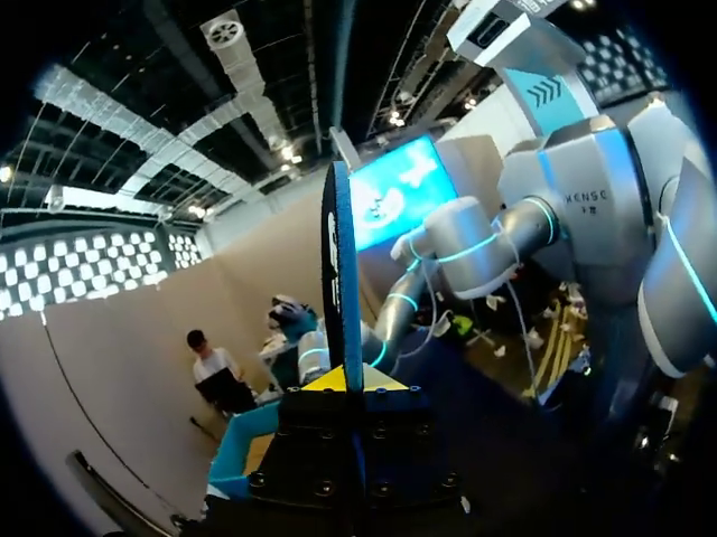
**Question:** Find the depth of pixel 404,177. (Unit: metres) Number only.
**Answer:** 1.686

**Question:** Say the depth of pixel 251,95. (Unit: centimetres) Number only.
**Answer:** 300.7

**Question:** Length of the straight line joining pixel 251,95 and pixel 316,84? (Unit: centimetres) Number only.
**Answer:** 160.1

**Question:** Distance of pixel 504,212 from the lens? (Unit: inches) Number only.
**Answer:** 16.4

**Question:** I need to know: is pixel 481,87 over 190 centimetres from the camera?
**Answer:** Yes.

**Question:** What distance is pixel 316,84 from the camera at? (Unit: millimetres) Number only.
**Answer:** 3851

